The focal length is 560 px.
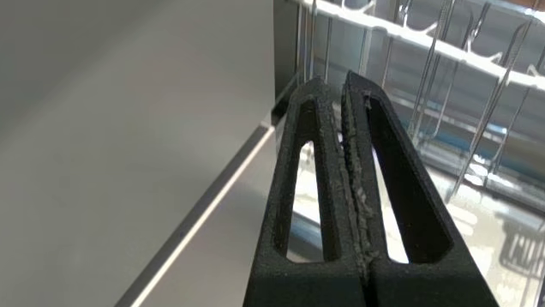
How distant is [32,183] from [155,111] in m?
0.099

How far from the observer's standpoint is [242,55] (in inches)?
17.96

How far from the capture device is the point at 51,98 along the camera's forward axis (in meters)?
0.295

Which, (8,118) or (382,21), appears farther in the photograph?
(382,21)

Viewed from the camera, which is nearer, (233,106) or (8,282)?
(8,282)

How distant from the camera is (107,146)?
35.4 cm

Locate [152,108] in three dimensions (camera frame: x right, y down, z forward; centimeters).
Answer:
(-8.1, -3.1, 37.9)

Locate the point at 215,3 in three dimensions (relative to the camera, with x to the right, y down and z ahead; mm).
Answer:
(-40, -106, 389)

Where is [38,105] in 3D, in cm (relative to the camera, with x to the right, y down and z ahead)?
(-12.0, -2.5, 28.8)

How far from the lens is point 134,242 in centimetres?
42.9

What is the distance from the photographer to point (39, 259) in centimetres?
34.5

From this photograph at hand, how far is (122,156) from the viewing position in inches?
14.61

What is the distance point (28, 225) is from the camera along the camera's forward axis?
1.057ft

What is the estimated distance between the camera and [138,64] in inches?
13.52

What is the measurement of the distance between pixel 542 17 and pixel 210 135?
31.2cm

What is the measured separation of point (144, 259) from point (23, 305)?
0.115 m

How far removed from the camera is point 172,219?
467 millimetres

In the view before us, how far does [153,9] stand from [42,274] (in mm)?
176

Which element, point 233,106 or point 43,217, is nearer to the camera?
point 43,217

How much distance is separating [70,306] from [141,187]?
9.2 cm

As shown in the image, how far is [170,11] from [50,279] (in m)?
0.184
